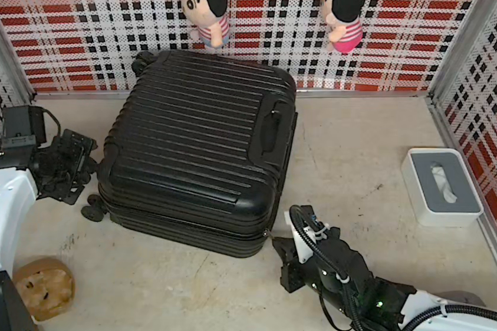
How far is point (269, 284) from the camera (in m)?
0.888
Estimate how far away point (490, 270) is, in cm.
92.0
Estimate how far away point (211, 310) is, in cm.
85.8
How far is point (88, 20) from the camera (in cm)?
109.9
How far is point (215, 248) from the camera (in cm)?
90.2
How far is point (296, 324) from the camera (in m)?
0.840
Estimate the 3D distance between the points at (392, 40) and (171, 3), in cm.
59.7
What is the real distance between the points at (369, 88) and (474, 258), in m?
0.545
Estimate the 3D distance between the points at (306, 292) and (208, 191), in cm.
30.5
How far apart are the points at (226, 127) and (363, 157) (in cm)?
41.5
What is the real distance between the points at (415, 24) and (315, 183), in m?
0.493
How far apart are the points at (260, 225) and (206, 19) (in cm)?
45.5
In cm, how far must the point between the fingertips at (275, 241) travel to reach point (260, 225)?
4.3
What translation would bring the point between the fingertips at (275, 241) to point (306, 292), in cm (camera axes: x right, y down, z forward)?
6.9, 11.5, 4.3
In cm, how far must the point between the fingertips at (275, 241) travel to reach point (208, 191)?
16.9
